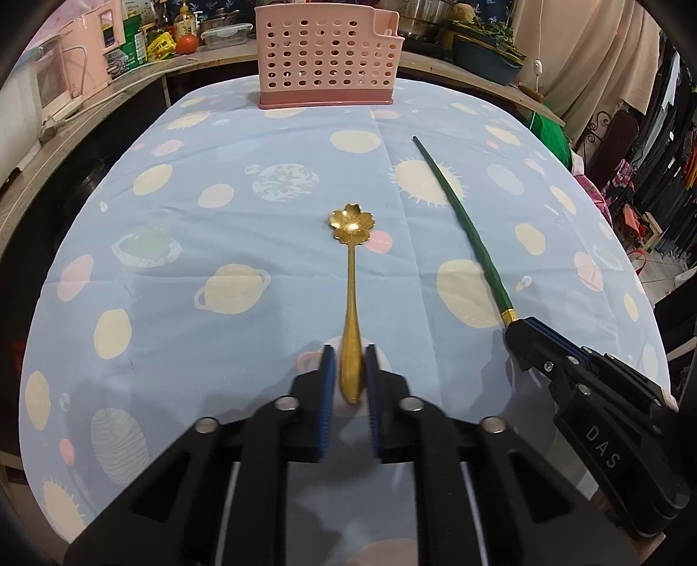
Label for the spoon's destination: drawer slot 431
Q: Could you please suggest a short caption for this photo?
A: Gripper reaching over a patterned tablecloth
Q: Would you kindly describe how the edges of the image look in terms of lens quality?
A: Curved, with wide-angle distortion
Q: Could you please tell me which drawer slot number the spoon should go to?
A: Drawer slot 431
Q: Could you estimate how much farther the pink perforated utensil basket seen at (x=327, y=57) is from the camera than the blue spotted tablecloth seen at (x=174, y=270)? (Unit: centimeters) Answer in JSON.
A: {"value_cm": 9.3}
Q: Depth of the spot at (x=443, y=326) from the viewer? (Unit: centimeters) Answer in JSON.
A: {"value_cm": 14.4}
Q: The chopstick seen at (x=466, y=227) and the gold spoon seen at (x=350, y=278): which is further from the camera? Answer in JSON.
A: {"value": "chopstick"}
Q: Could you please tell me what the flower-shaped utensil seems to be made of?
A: It seems to be made of shiny metal.
